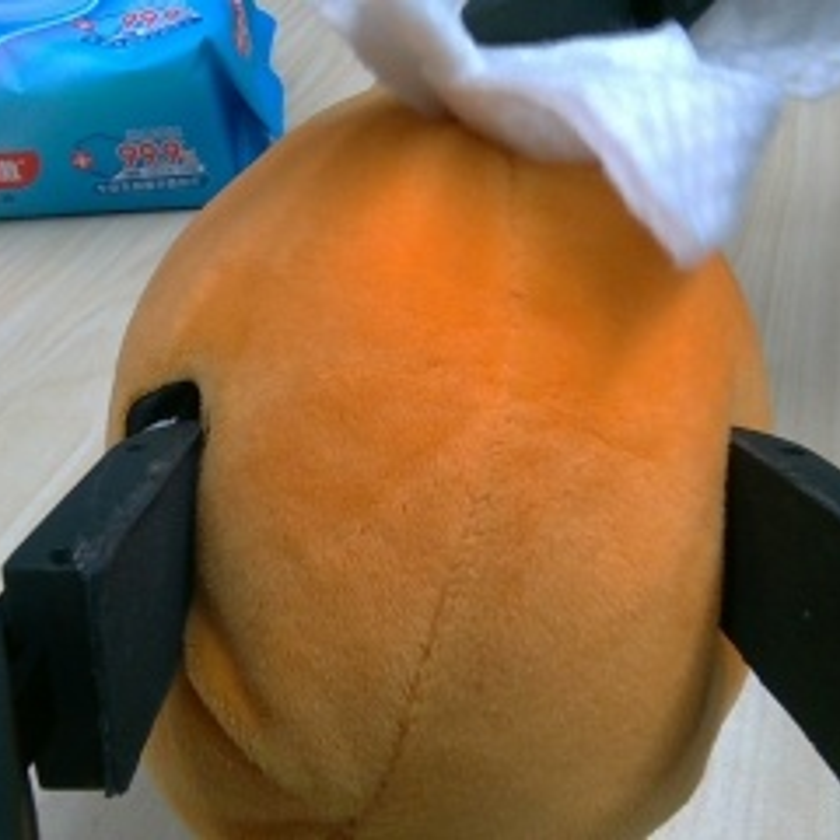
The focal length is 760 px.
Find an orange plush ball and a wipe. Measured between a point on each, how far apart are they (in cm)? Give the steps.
Orange plush ball: pixel (481, 379), depth ~ 7.3 cm
Wipe: pixel (649, 103), depth ~ 7.7 cm
Offset in the image plane ~ 3.3 cm
Depth offset = 7.7 - 7.3 = 0.4 cm
Total distance = sqrt(offset in the image plane**2 + depth offset**2) = sqrt(3.3**2 + 0.4**2) = 3.3 cm
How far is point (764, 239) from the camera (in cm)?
28.1
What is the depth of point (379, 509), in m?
0.071
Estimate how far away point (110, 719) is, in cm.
6.4
